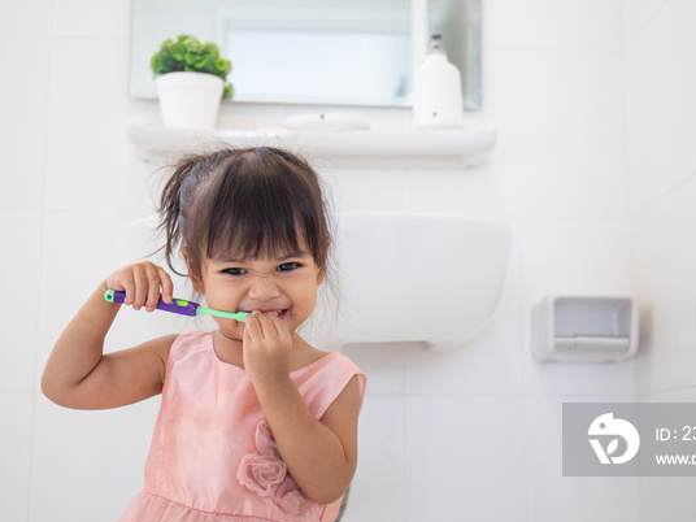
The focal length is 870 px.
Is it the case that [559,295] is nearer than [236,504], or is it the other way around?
[236,504]

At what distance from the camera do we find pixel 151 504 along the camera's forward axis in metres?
1.02

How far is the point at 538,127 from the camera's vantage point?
5.95 ft

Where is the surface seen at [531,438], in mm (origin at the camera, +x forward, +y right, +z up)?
(1695, 359, -346)

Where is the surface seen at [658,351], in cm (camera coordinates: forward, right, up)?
(161, 58, -17)

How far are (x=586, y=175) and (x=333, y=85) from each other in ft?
1.84

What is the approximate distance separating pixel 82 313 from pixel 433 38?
3.38ft

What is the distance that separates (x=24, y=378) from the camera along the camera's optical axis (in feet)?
5.49

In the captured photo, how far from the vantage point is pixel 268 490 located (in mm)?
964

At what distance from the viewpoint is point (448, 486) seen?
1.67m

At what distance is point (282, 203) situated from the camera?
3.24 feet

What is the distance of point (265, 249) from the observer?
37.9 inches

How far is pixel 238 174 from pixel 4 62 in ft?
3.38

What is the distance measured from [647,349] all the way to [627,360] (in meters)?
0.07

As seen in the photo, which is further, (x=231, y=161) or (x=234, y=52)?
(x=234, y=52)

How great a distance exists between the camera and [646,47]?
170 cm

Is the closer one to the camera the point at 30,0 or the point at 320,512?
the point at 320,512

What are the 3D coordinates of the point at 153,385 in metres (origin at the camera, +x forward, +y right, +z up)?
(1.12, -0.25, -0.16)

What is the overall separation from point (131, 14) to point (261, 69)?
0.96 ft

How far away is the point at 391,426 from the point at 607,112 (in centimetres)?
80

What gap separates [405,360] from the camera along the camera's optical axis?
1.70 meters
